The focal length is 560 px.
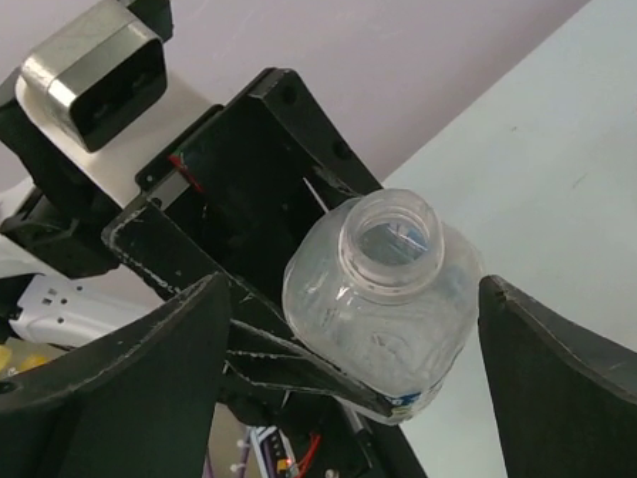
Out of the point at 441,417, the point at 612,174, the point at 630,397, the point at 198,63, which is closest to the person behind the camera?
the point at 630,397

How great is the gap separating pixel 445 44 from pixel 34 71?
70.7 centimetres

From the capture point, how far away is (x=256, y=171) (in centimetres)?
24.8

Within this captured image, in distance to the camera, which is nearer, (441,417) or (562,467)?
(562,467)

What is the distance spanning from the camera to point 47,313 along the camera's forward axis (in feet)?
1.72

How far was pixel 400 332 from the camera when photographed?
0.571 feet

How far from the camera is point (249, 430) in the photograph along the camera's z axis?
0.67 metres

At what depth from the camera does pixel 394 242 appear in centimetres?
16.1

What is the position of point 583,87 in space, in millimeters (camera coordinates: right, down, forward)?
(333, -190, 668)

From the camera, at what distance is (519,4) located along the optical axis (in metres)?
0.80

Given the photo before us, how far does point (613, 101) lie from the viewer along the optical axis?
2.043ft

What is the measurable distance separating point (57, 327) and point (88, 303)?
0.03 meters

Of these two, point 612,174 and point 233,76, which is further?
point 233,76

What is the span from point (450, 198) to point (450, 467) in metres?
0.33

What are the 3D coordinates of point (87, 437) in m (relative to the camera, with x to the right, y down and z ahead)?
(-0.030, 0.025, 0.074)

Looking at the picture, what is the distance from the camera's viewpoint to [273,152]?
0.25 m

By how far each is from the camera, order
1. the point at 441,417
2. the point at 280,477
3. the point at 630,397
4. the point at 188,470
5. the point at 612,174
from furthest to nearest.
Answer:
the point at 280,477 > the point at 612,174 > the point at 441,417 > the point at 188,470 > the point at 630,397

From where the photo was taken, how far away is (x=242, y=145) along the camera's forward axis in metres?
0.24

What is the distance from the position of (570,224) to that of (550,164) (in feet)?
0.32

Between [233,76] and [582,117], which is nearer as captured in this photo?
[582,117]

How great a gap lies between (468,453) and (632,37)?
1.788 ft

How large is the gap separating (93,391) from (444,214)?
25.44 inches

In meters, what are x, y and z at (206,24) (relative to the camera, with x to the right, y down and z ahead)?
(-0.137, -0.264, 0.687)
